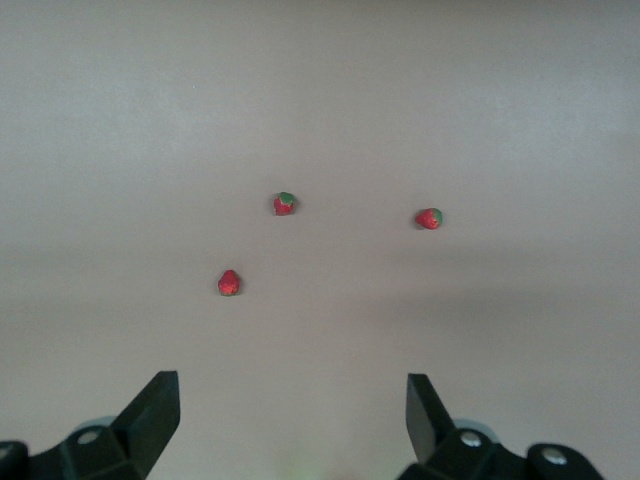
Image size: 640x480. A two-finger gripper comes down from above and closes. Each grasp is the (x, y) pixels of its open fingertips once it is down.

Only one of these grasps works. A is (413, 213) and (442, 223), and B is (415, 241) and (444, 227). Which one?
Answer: A

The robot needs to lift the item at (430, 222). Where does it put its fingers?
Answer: [[421, 232], [436, 201]]

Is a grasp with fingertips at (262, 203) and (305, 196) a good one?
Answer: Yes

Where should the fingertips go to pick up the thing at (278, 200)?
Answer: [[268, 203], [300, 205]]

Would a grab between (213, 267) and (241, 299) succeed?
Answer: Yes

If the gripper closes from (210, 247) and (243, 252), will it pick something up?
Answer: No

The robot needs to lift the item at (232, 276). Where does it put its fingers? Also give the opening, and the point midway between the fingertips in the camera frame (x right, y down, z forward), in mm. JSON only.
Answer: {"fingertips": [[217, 272], [245, 290]], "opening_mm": 52, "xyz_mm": [-142, 63, 604]}

